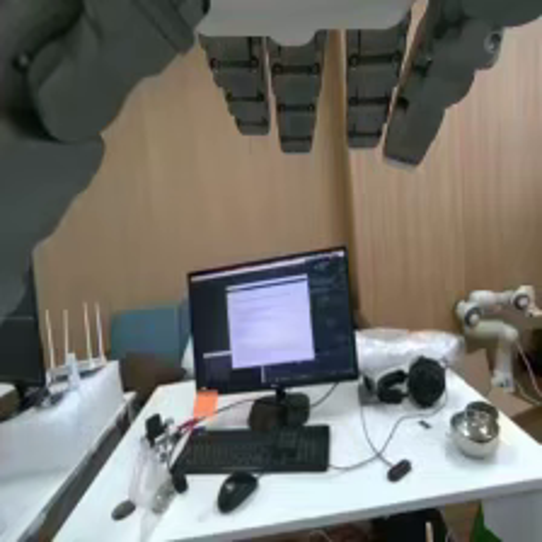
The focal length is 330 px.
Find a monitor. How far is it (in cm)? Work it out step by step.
Pixel: (279, 325)
Edges: (191, 332), (350, 318)
Size in the image = √((350 − 191)² + (332 − 318)²) = 160 px
Real size ≈ 53.7 cm
Depth = focal length × real size ÷ size in the image = 330 × 53.7 ÷ 160 = 110.8 cm
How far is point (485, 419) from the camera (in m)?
0.847
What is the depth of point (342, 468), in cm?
85.2
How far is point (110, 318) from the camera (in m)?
2.856
